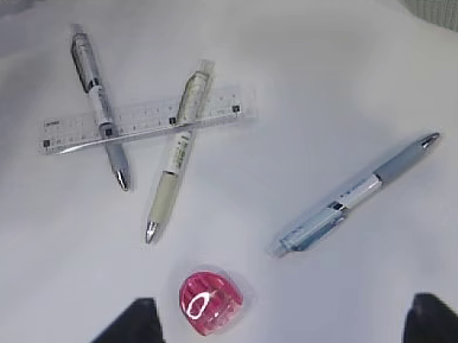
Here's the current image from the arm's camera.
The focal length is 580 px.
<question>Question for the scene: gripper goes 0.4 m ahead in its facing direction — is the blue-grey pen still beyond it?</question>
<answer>no</answer>
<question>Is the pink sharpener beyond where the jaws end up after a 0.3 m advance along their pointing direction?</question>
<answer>no</answer>
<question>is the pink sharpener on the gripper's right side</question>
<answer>no</answer>
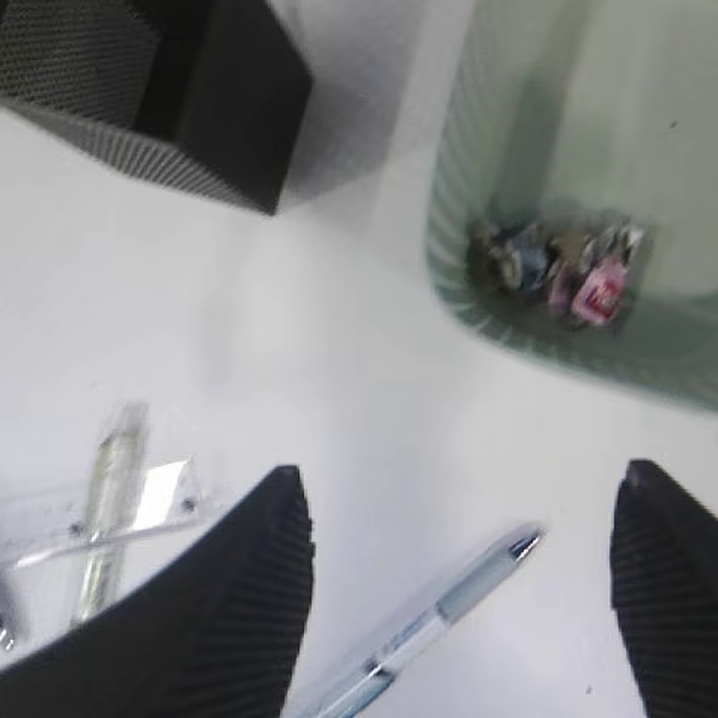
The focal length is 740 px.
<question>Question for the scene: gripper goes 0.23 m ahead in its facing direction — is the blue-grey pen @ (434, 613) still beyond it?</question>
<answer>no</answer>
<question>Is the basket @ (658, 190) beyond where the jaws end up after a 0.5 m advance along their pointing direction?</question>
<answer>no</answer>
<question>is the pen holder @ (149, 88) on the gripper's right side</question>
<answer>no</answer>
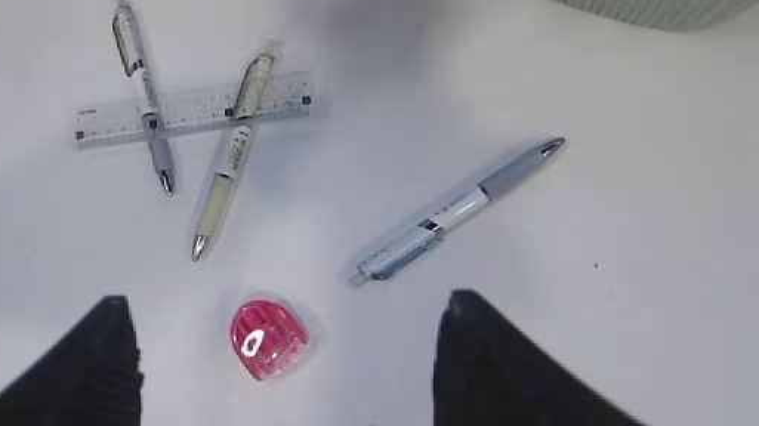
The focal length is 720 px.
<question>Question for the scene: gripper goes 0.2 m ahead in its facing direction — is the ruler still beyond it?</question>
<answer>yes</answer>
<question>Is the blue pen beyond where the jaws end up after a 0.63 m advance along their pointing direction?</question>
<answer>no</answer>
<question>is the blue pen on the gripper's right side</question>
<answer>yes</answer>
